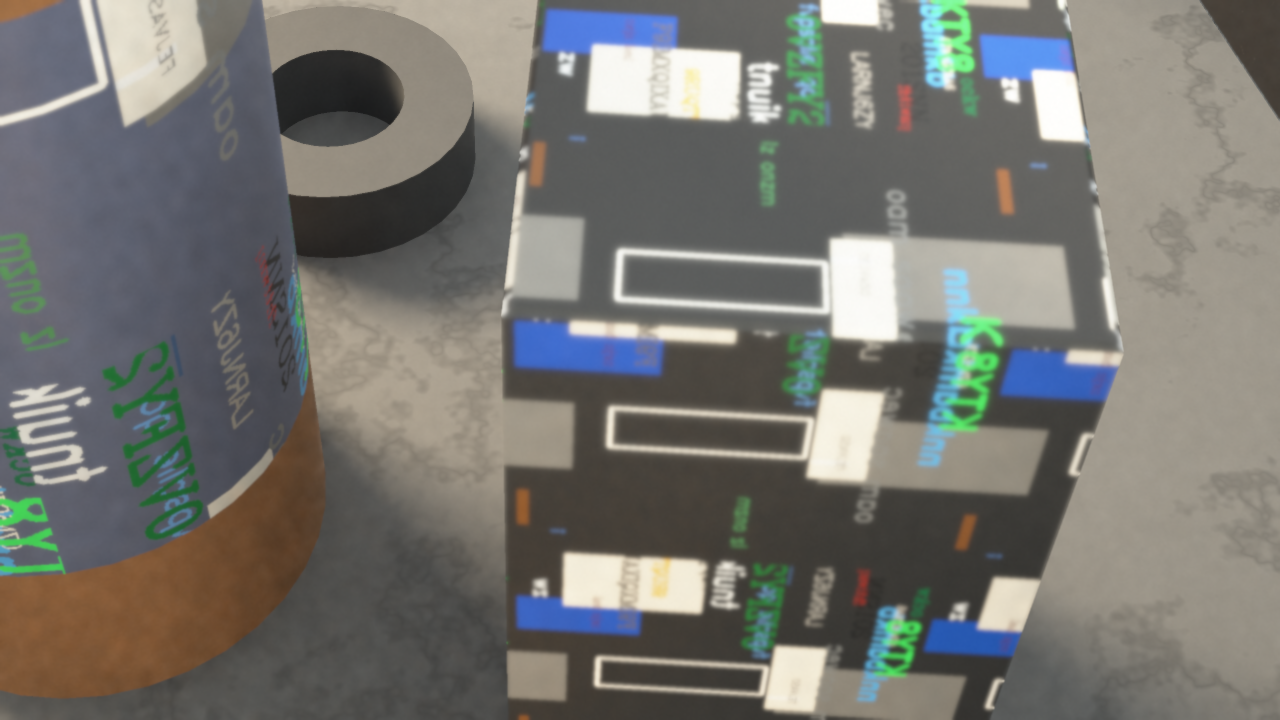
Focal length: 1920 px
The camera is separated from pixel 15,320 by 27.4 centimetres.
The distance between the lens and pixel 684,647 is 24.7 centimetres.
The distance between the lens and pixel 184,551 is 33.1 centimetres.
